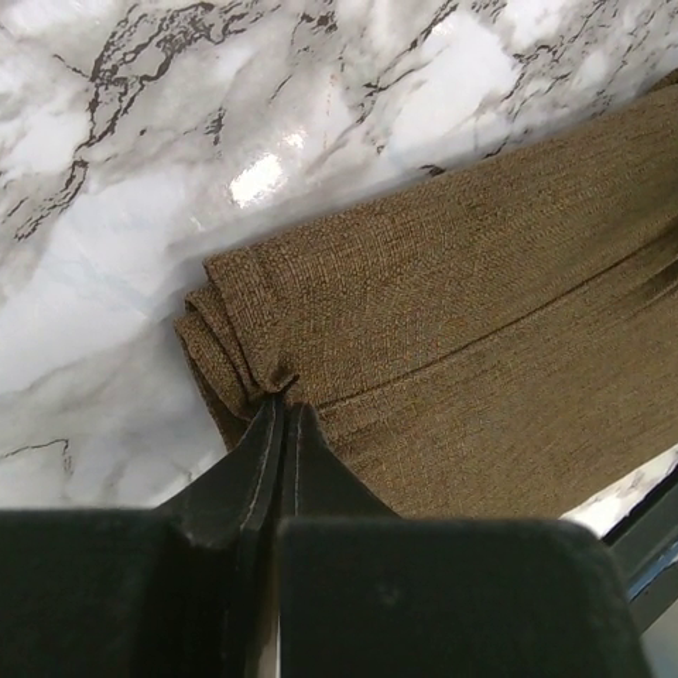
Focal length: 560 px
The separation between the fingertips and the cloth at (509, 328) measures 8 centimeters.
